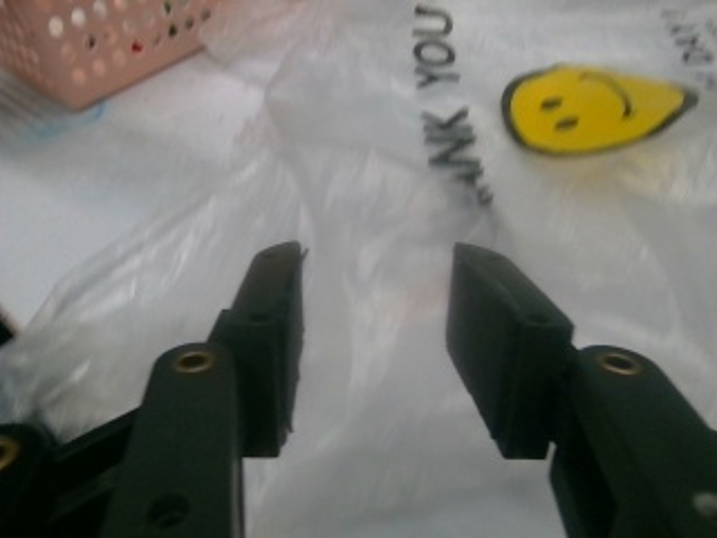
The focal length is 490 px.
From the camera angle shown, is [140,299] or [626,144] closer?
[140,299]

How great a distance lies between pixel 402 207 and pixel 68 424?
0.168 m

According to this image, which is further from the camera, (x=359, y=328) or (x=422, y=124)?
(x=422, y=124)

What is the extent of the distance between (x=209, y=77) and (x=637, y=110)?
0.876 feet

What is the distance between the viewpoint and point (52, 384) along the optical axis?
181mm

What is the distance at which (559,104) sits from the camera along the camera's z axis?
0.265m

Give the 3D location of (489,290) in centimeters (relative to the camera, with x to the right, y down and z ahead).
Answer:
(2.3, 0.4, 8.7)

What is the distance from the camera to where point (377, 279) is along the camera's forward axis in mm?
210

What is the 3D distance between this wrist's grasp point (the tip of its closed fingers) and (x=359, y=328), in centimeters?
8.2

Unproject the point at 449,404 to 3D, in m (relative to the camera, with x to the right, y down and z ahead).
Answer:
(0.031, 0.047, 0.170)

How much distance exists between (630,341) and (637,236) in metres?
0.059

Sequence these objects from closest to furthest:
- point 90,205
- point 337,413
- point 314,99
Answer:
point 337,413, point 90,205, point 314,99

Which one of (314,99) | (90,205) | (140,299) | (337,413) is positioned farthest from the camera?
(314,99)

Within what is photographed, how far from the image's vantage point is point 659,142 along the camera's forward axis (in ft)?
0.859

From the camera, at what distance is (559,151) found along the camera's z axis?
0.837 ft

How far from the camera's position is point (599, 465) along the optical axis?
0.197 feet

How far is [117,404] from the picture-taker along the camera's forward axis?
6.86 inches

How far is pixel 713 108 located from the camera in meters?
0.274

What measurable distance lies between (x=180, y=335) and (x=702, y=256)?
21.6 cm

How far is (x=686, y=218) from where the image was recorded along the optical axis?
0.729ft

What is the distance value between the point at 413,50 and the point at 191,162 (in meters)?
0.179

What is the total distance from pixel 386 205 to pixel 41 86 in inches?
10.10

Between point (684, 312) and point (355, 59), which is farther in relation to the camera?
point (355, 59)

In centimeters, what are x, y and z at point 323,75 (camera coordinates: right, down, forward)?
(-2.4, -13.1, 32.8)

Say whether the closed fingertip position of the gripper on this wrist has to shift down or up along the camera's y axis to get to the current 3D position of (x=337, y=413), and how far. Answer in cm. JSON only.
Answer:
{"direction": "down", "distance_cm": 4.4}

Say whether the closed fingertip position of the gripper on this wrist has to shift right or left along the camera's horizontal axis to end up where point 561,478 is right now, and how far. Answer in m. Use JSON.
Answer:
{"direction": "right", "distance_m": 0.025}

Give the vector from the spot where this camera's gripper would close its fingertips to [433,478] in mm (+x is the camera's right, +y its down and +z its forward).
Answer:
(20, 59, 41)
